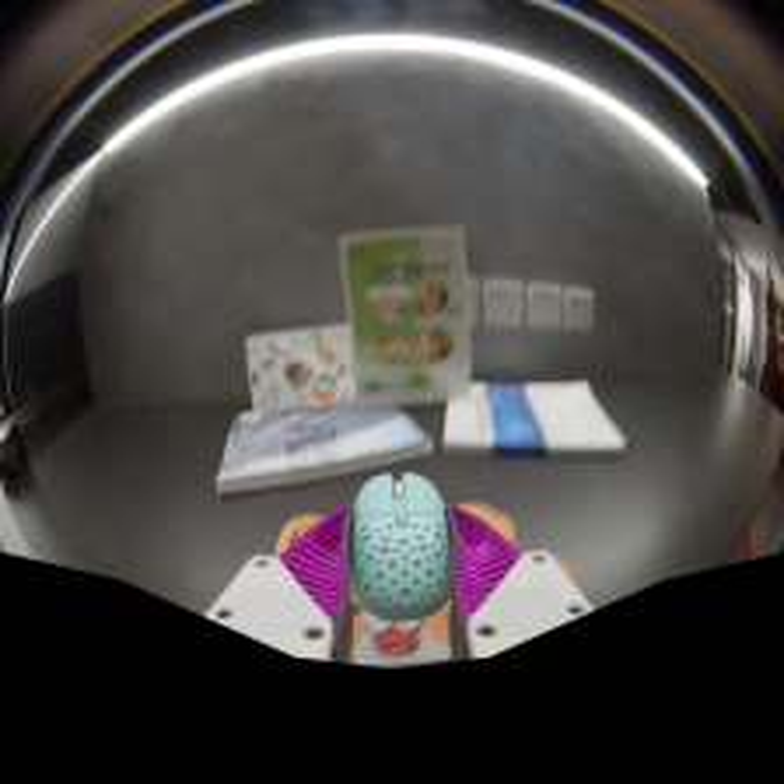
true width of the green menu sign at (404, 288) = 20.5cm
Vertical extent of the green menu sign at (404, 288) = 31.4cm
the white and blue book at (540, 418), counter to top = 3.2cm
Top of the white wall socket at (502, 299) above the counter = 23.4cm
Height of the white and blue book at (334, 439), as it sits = 2.2cm
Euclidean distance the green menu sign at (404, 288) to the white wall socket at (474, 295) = 16.5cm
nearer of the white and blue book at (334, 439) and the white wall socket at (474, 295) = The white and blue book
